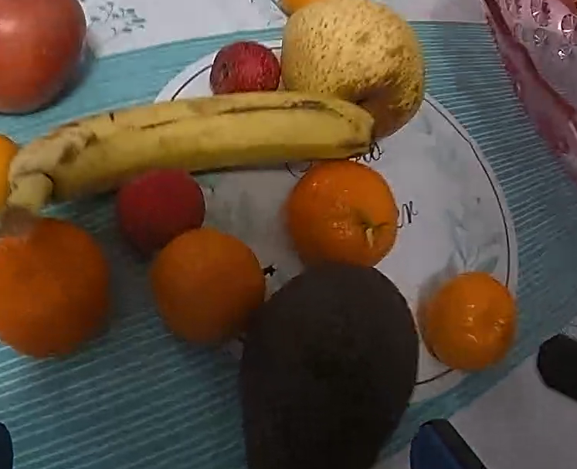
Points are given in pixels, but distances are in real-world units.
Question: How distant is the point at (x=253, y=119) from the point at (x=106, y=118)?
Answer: Around 5.5 centimetres.

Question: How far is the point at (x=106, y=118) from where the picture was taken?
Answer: Around 16.3 centimetres.

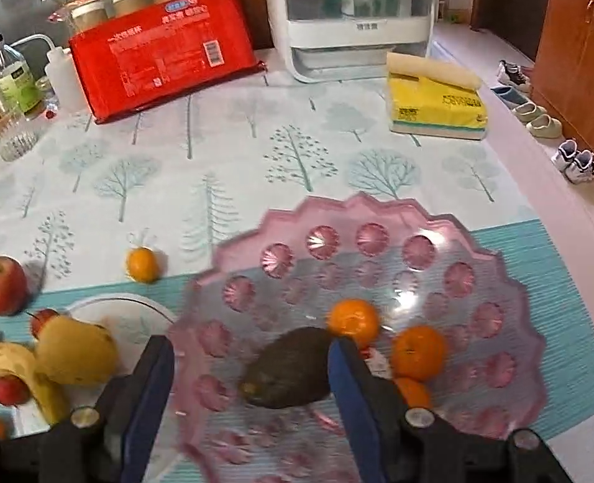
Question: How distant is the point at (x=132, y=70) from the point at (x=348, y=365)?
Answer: Around 56.6 centimetres.

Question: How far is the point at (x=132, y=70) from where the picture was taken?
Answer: Around 50.3 centimetres.

